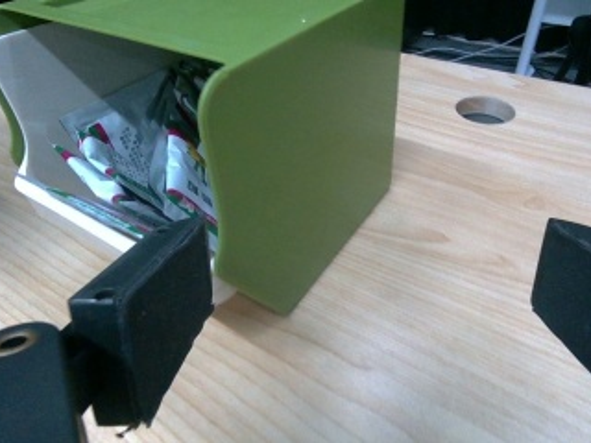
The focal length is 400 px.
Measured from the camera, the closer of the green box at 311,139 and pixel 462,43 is the green box at 311,139.
